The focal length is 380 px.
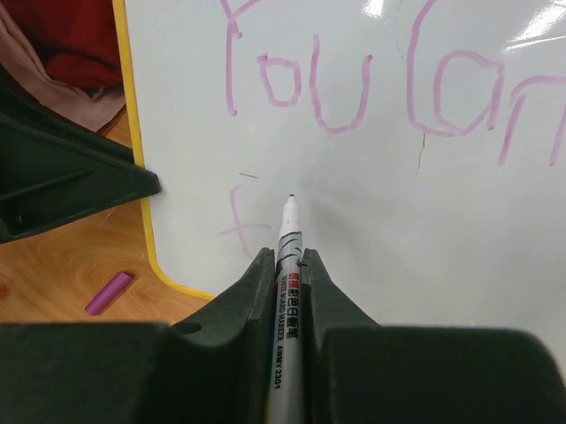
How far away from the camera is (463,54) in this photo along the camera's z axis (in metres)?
0.153

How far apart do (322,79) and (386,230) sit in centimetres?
8.8

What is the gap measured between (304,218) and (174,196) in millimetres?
81

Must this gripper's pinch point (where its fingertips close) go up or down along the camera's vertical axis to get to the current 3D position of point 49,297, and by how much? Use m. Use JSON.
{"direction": "down", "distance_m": 0.053}

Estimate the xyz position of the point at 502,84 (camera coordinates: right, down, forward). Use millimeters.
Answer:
(93, -54, 154)

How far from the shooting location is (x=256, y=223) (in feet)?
0.755

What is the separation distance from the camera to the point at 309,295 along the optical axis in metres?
0.098

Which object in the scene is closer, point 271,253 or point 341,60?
point 271,253

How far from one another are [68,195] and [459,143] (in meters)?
0.209

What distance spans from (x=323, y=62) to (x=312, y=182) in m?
0.062

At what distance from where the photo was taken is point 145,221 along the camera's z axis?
25.1 cm

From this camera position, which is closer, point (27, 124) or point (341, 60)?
point (341, 60)

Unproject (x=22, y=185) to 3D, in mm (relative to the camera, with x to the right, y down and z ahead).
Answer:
(-138, -14, 209)

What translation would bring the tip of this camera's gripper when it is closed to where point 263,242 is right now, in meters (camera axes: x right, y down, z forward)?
(-0.015, 0.000, 0.087)

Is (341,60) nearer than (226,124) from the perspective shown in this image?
Yes

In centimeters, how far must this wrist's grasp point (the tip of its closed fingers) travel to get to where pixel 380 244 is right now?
8.2

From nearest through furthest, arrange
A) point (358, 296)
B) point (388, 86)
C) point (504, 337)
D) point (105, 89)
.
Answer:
point (504, 337), point (388, 86), point (358, 296), point (105, 89)

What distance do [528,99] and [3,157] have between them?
25.2 centimetres

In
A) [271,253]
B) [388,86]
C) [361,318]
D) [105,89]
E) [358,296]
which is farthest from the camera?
[105,89]

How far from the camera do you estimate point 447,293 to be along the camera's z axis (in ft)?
0.711

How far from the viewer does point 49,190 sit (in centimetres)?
21.6

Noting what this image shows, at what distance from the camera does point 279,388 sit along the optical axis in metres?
0.085

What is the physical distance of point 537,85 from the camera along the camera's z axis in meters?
0.149

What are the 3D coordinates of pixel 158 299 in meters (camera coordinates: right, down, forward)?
(-0.101, 0.072, 0.316)

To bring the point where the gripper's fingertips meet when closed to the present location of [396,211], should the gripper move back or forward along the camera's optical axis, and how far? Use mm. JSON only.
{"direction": "forward", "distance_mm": 51}

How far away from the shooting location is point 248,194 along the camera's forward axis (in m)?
0.221
